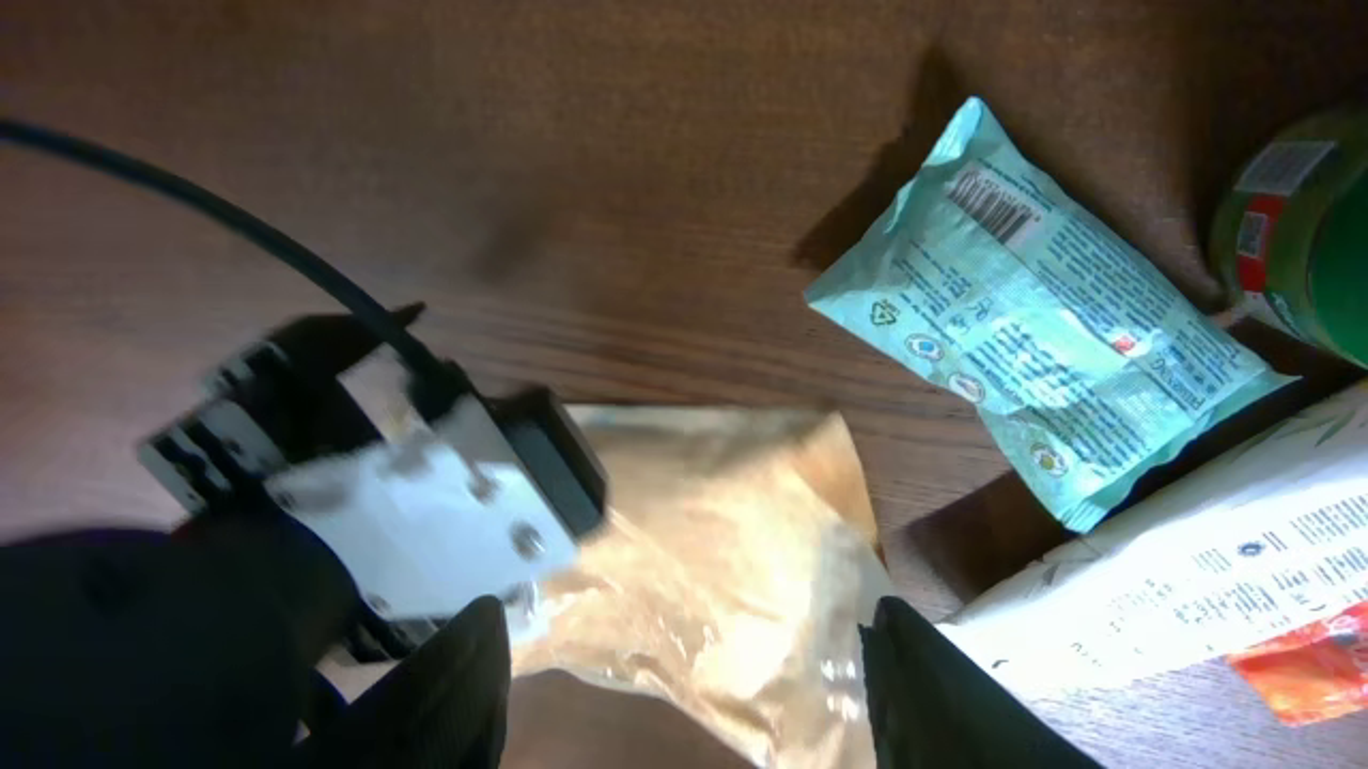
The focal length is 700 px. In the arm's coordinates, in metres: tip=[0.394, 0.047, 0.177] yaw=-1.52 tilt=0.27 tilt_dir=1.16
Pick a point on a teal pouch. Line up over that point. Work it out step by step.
Teal pouch: at (990, 285)
Going straight down, the gripper lands at: (798, 331)
Error right in the image ~ 0.059 m
Error up in the image ~ 0.028 m
Image right, in the arm's axes = (cos(yaw), sin(yaw)) = (cos(-1.52), sin(-1.52)) = (0.051, -0.999)
Image up, in the arm's axes = (-sin(yaw), cos(yaw)) = (0.999, 0.051)
Move = error right * image right + error up * image up = 0.059 * (0.051, -0.999) + 0.028 * (0.999, 0.051) = (0.031, -0.058) m
New position = tip + move = (0.394, 0.047) + (0.031, -0.058) = (0.425, -0.011) m
Length of the move = sqrt(0.031**2 + (-0.058)**2) = 0.066 m
Lined up before the move (within 0.02 m)? 0.066 >= 0.02, so no
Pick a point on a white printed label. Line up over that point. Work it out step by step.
White printed label: at (1279, 169)
Going straight down, the gripper lands at: (798, 331)
Error right in the image ~ 0.128 m
Error up in the image ~ 0.062 m
Image right, in the arm's axes = (cos(yaw), sin(yaw)) = (cos(-1.52), sin(-1.52)) = (0.051, -0.999)
Image up, in the arm's axes = (-sin(yaw), cos(yaw)) = (0.999, 0.051)
Move = error right * image right + error up * image up = 0.128 * (0.051, -0.999) + 0.062 * (0.999, 0.051) = (0.068, -0.125) m
New position = tip + move = (0.394, 0.047) + (0.068, -0.125) = (0.462, -0.078) m
Length of the move = sqrt(0.068**2 + (-0.125)**2) = 0.142 m
Lined up before the move (within 0.02 m)? 0.142 >= 0.02, so no
